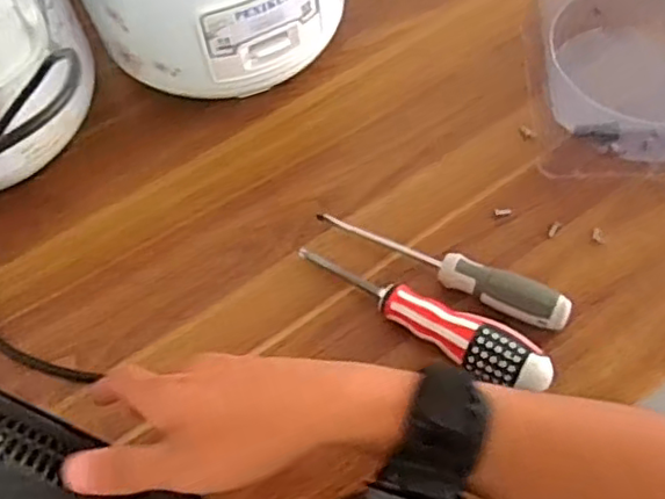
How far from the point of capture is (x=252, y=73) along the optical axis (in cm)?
54.3

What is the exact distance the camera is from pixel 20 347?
1.606 ft

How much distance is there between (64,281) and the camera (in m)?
0.516

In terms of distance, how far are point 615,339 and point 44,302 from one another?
39.2 cm

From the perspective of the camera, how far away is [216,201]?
1.788ft

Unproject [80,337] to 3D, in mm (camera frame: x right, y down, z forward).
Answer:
(-173, 60, 495)

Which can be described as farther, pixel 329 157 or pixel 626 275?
pixel 329 157

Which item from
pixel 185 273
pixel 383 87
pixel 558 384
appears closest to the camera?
pixel 558 384

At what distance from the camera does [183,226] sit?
1.757 feet

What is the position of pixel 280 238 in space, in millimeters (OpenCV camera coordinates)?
(-38, -8, 523)

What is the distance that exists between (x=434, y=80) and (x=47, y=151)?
312 mm

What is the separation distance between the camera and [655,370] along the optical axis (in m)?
0.460

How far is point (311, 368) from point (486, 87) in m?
0.349

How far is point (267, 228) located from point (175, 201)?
7.7 centimetres

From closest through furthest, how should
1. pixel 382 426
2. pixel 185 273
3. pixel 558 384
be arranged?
pixel 382 426
pixel 558 384
pixel 185 273

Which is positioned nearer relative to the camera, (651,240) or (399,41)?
(651,240)

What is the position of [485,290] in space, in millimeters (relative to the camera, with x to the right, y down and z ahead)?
(102, 27, 469)

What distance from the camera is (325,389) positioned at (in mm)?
320

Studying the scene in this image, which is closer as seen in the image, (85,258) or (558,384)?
(558,384)

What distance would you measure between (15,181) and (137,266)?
11.1 cm

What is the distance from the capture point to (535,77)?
581 millimetres

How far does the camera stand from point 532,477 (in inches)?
13.31

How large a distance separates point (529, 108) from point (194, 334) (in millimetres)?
314
